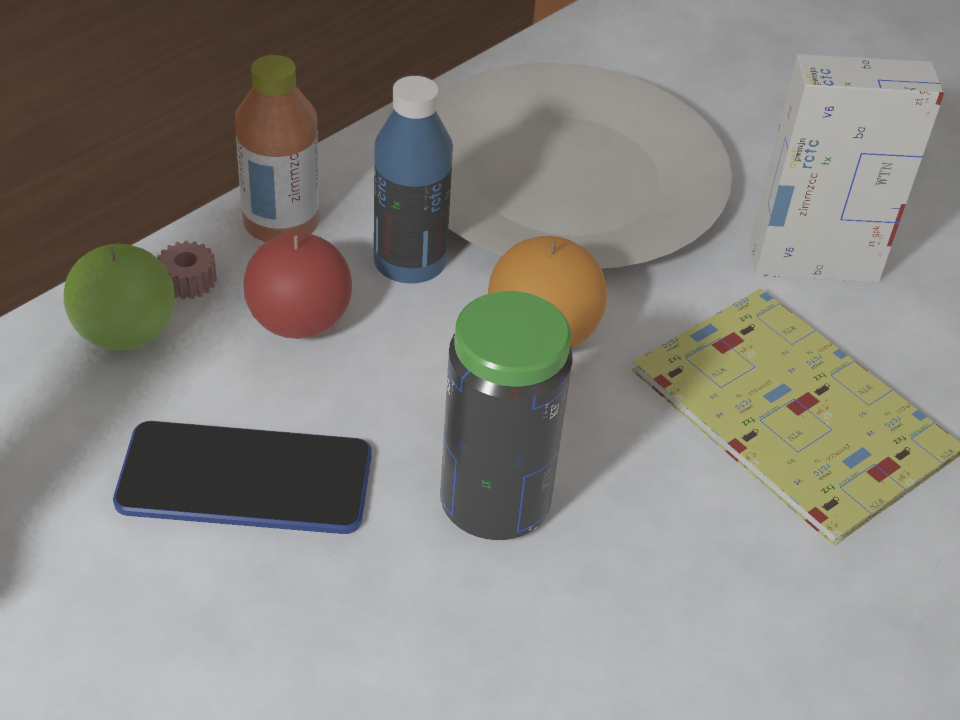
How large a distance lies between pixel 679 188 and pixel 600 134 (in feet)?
0.301

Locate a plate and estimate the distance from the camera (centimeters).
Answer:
(580, 162), 116.4 centimeters

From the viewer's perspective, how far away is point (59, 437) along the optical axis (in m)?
0.939

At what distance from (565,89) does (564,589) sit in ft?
1.631

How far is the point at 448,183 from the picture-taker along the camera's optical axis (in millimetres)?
1015

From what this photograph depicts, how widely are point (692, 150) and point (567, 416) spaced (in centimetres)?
30.1

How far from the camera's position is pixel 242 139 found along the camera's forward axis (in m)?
1.025

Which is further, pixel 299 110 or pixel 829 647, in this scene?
pixel 299 110

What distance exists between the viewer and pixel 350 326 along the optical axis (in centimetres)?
102.5

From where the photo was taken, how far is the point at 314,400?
975mm

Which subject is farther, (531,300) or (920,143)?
(920,143)

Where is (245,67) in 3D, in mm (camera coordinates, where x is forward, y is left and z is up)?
(1595, 256, 319)

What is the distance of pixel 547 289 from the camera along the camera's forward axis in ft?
3.165

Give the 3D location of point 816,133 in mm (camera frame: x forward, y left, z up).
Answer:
(993, -229, 154)

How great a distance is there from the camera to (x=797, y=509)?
93.1 cm

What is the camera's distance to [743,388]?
993 mm

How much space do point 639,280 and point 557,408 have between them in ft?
0.892

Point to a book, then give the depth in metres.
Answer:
(798, 414), 0.979 metres

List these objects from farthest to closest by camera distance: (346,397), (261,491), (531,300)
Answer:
(346,397)
(261,491)
(531,300)
